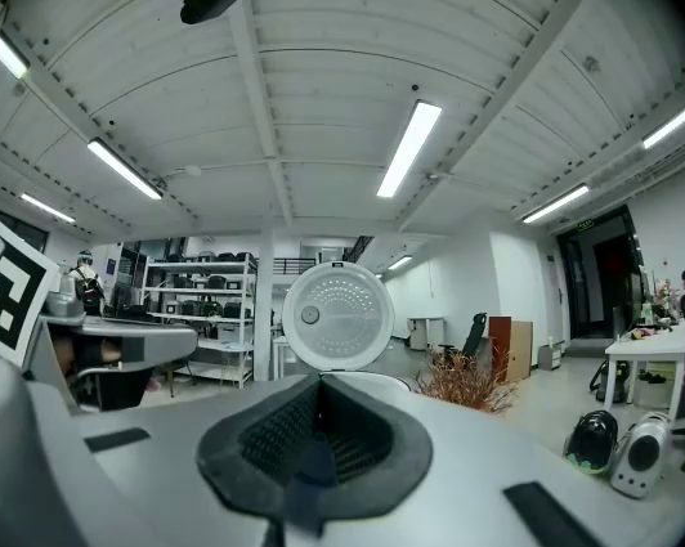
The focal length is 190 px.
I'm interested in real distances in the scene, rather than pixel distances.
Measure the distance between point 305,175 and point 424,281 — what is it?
141.89 inches

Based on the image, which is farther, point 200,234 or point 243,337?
point 200,234

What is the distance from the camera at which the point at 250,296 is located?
2904mm

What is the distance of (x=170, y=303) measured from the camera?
2.495 metres

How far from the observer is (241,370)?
2283 mm

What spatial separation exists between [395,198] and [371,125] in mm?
1383

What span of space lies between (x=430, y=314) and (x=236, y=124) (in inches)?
186.50

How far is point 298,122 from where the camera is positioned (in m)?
1.586

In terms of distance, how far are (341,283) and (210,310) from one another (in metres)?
2.929

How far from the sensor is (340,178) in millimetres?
2445

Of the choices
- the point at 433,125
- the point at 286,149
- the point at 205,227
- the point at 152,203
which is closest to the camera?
the point at 433,125

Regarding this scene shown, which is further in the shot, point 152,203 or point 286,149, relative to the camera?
point 152,203

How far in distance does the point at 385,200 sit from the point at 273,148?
1856 millimetres

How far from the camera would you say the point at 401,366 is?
3426mm

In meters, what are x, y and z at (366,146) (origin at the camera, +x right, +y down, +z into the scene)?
(0.280, -1.392, 1.925)

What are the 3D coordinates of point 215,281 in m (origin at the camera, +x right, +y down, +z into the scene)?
(-1.977, 0.110, 2.664)

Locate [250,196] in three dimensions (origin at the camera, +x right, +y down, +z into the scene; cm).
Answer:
(-138.8, -120.1, 267.4)

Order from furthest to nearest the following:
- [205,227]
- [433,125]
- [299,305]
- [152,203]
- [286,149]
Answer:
[205,227]
[152,203]
[286,149]
[433,125]
[299,305]

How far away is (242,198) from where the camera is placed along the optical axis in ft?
8.841

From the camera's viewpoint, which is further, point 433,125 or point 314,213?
point 314,213

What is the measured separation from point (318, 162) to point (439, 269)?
3.306 m

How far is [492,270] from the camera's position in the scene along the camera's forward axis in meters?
2.747

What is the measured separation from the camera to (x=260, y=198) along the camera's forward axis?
2.756 m
